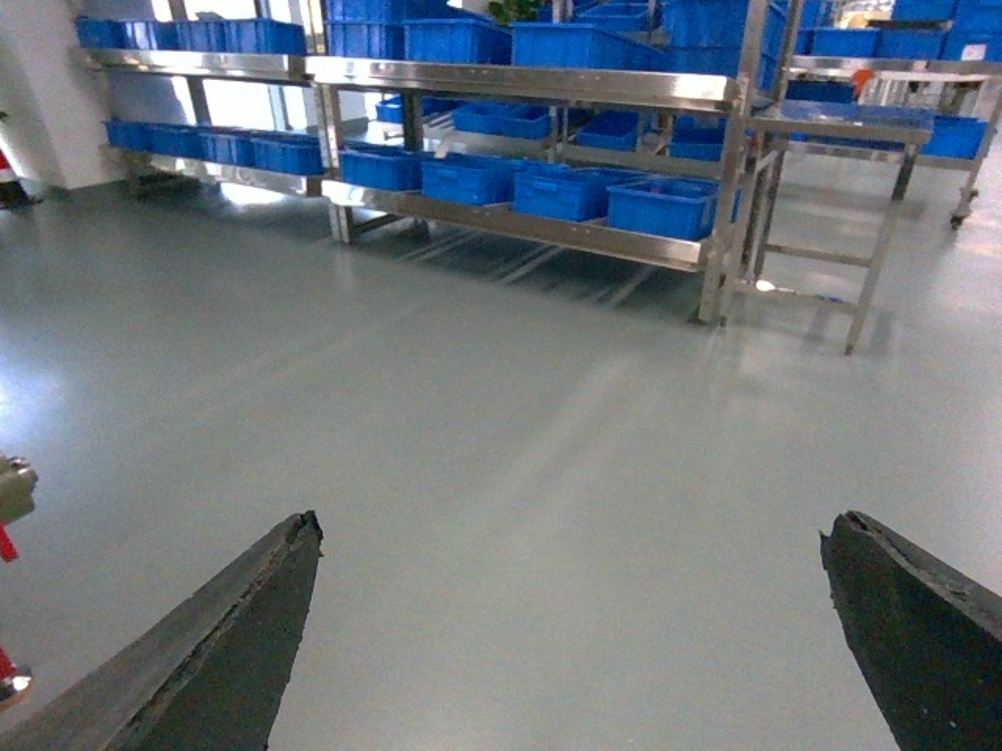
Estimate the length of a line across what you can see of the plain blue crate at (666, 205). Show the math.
Real span ≈ 40.1 cm
Edge pixels: (610, 197), (715, 212)
Span in pixels = sqrt((715 - 610)^2 + (212 - 197)^2) = 106 px
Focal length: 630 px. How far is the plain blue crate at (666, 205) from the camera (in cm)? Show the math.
Depth = focal length * real span / span in pixels = 630 * 40.1 / 106 = 238.3 cm
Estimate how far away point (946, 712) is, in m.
0.08
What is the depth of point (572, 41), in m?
2.23
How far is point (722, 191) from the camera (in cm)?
223.1
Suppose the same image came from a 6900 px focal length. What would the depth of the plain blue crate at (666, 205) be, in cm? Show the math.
Depth = focal length * real span / span in pixels = 6900 * 40.1 / 106 = 2610.3 cm
